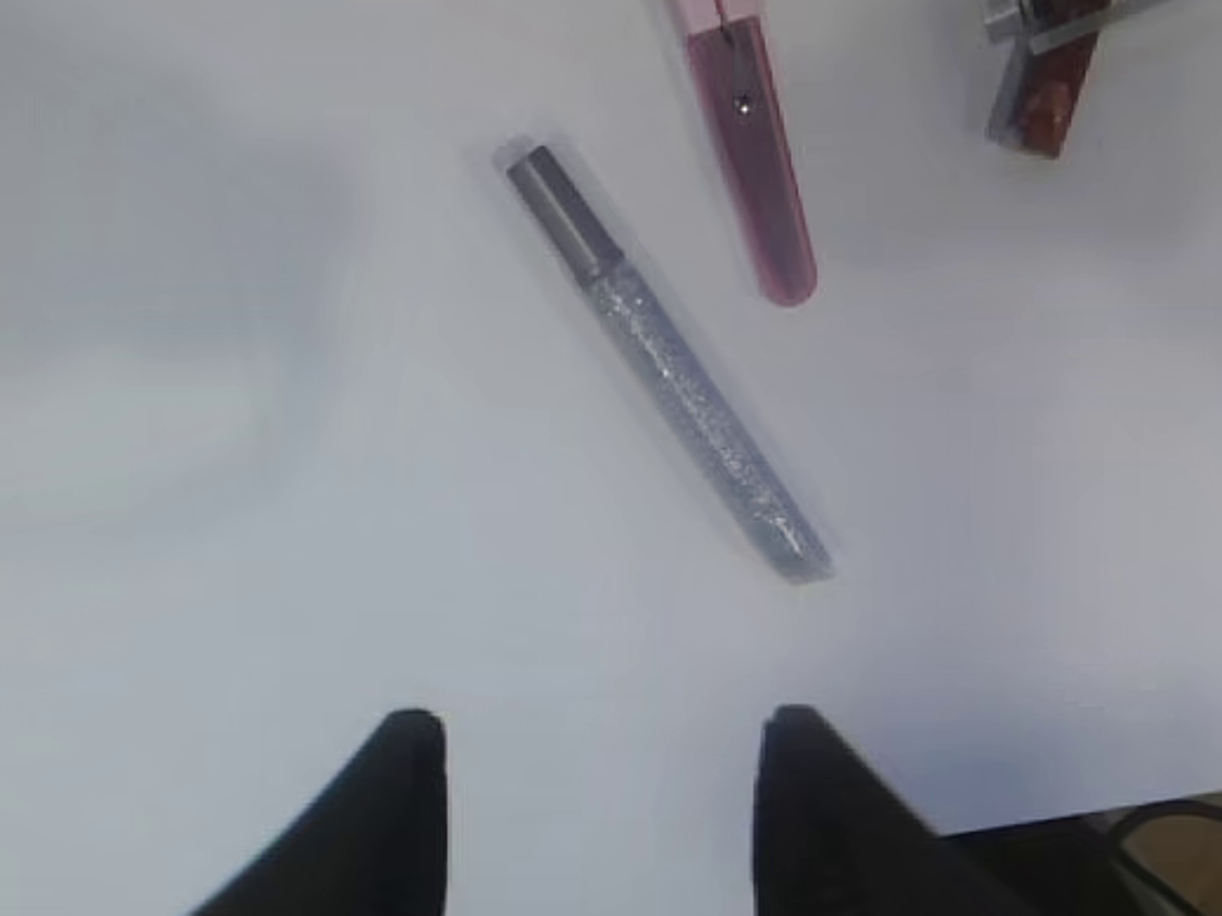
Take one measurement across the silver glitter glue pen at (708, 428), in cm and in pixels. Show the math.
Actual size ≈ 12.9 cm
Endpoints: (524, 156), (812, 581)
Apparent size = √((812 - 524)² + (581 - 156)²) = 513 px
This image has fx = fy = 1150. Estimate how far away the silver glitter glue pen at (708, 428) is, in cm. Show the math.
Depth = focal length · actual size / apparent size = 1150 · 12.9 / 513 = 28.9 cm
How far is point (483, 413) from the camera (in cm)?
28.9
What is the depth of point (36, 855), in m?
0.290
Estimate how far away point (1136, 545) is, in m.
0.324
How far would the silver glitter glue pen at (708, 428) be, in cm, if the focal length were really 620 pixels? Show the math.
Depth = focal length · actual size / apparent size = 620 · 12.9 / 513 = 15.6 cm
